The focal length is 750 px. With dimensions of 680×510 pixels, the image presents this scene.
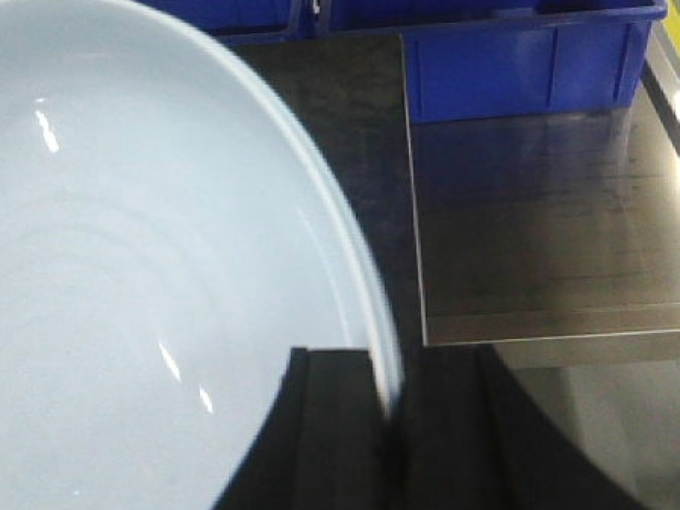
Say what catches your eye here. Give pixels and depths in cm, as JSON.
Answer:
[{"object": "pale plate", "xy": [100, 314], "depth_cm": 17.3}]

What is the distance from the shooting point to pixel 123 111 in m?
0.17

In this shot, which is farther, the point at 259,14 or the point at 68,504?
the point at 259,14

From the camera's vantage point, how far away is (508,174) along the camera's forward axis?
1070 millimetres

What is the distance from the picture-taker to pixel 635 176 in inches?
40.53

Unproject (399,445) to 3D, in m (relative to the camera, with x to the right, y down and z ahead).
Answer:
(0.008, 0.025, 0.101)

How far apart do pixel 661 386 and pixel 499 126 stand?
521mm

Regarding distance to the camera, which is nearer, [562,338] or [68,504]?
[68,504]

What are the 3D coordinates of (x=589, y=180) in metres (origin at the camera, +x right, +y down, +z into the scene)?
(0.353, -0.104, 1.038)

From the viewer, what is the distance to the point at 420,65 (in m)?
1.08

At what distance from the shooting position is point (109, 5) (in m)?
0.15

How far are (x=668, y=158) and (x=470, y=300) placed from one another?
388mm

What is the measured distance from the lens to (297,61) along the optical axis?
54.1 cm

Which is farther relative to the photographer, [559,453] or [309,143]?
[309,143]

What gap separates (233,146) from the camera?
15.5 cm

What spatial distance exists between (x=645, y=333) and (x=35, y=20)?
80.6cm

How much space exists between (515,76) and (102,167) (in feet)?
3.31

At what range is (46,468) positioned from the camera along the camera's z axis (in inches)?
6.79
